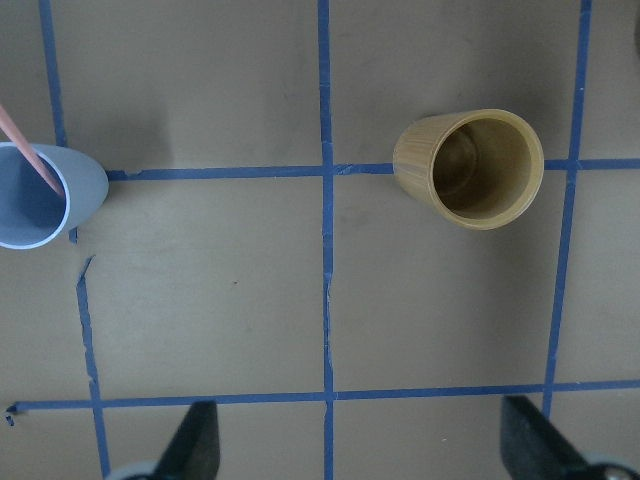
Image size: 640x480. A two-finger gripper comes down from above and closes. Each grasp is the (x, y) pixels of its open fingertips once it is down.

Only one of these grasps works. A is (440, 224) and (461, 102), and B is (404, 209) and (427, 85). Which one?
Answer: A

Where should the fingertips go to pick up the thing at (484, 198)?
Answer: [[424, 206], [448, 111]]

